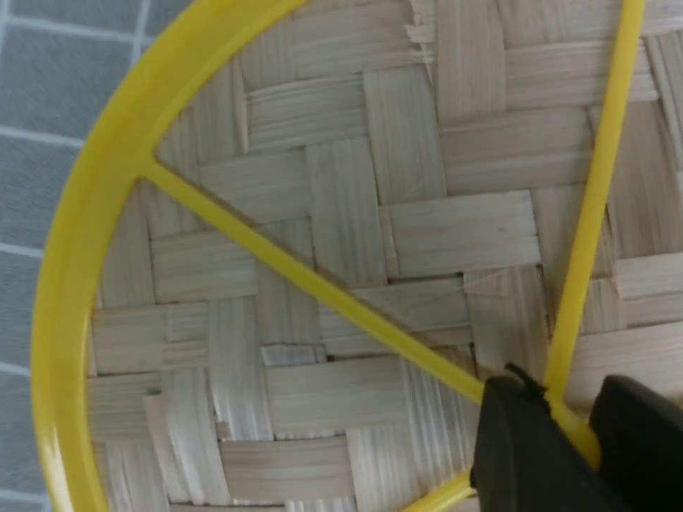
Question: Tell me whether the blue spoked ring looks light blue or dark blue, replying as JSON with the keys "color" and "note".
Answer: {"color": "yellow", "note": "The spoked ring is not blue; it is yellow."}

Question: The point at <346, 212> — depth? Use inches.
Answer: 5.0 inches

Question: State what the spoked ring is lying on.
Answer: The spoked ring is on a pale woven surface made of flat strips.

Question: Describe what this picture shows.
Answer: A black gripper is at the spokes of a yellow ring lying over a pale woven surface, with a grey surface marked by white lines at the left.

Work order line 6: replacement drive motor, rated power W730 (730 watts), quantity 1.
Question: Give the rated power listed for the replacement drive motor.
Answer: W730 (730 watts)

